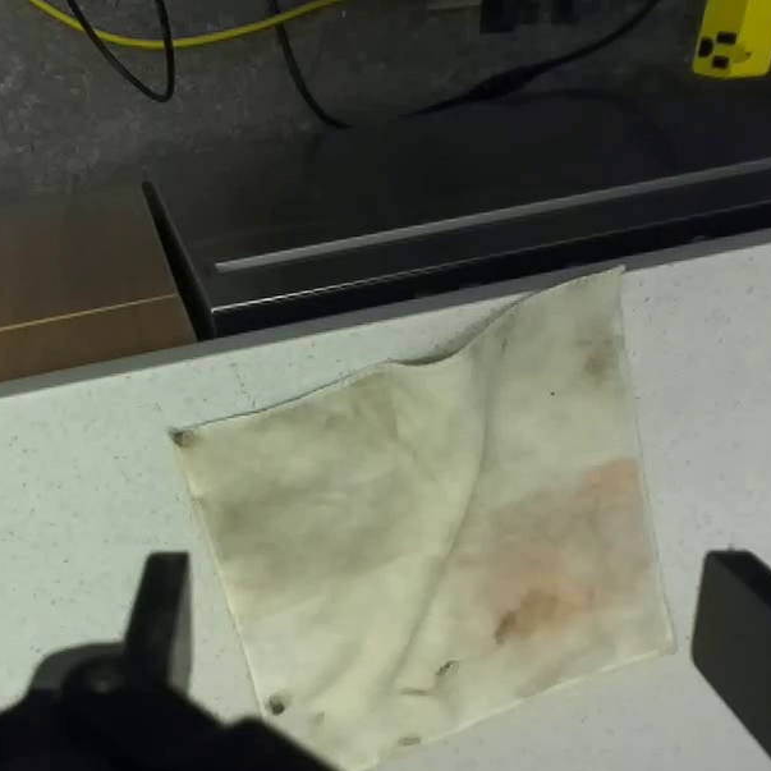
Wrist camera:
how wide the towel at column 422, row 500 is?
A. 274 mm
B. 541 mm
A.
